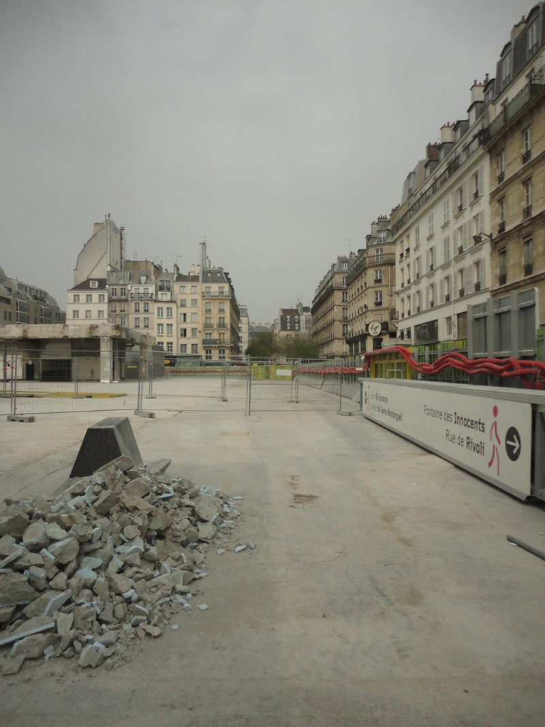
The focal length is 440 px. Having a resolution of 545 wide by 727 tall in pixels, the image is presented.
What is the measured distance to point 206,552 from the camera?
425 cm

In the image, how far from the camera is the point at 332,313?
254ft

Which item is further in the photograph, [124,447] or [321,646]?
[124,447]

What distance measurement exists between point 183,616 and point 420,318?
40.1 m

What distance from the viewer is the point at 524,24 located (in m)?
27.2

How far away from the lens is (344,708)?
92.4 inches

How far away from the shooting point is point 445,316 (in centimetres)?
3466

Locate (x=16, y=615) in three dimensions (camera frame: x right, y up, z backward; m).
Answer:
(-1.78, -1.75, -3.02)

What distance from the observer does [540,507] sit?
219 inches

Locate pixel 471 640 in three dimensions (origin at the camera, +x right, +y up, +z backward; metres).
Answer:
(1.34, -1.86, -2.93)

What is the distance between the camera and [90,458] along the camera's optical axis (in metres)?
5.72

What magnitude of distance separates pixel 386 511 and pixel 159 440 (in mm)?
6230

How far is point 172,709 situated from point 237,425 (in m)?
10.8

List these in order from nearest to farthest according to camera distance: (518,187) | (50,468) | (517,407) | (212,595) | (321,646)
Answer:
(321,646) < (212,595) < (517,407) < (50,468) < (518,187)

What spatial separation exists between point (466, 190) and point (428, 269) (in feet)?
25.6

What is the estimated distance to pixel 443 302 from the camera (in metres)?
35.2

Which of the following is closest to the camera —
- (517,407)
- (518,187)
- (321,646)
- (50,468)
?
(321,646)

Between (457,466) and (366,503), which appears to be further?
(457,466)

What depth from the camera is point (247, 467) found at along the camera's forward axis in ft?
25.4

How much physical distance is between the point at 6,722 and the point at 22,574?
3.40ft

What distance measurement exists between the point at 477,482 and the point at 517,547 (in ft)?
7.74

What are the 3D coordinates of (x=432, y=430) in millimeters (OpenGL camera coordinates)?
(3158, -1333, -8602)

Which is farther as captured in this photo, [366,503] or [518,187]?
[518,187]
